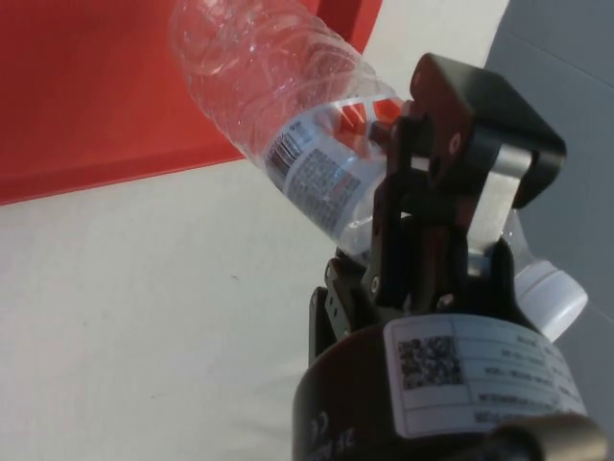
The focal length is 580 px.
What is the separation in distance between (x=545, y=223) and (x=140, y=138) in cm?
124.2

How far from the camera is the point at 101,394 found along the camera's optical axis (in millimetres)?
553

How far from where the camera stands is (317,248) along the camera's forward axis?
2.056 feet

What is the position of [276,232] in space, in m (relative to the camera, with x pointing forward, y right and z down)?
(0.565, -0.031, -0.008)

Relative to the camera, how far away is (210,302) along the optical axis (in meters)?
0.570

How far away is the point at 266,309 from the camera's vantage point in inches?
25.31

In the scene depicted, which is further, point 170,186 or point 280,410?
point 280,410

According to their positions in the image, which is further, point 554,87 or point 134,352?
point 554,87

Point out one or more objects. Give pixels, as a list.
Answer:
- labelled bottle [289,107]

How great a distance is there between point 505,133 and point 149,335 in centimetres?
45.8

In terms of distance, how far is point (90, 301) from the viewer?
468 mm

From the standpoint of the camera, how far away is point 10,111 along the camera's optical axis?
0.334 meters

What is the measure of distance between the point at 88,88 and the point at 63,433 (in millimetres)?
353

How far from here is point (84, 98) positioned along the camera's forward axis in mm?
356

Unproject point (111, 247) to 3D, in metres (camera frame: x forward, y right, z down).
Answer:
(0.447, -0.150, 0.005)

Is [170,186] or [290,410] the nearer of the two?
[170,186]

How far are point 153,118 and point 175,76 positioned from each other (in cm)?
3.3

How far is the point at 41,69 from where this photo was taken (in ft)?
1.083
